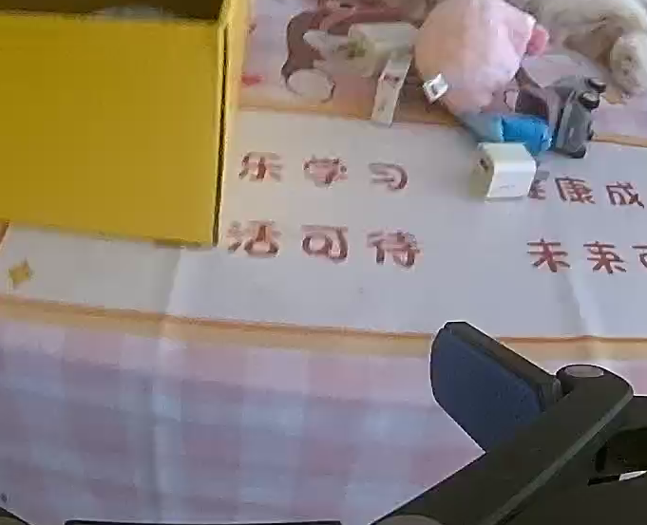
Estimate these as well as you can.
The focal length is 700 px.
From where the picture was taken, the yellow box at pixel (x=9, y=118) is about 29 cm away.
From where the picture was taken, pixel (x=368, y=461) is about 32 cm away.
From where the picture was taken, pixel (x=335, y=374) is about 30 cm away.
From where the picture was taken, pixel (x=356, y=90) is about 49 cm away.
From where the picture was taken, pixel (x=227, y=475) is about 33 cm away.
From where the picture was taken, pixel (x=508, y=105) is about 46 cm away.
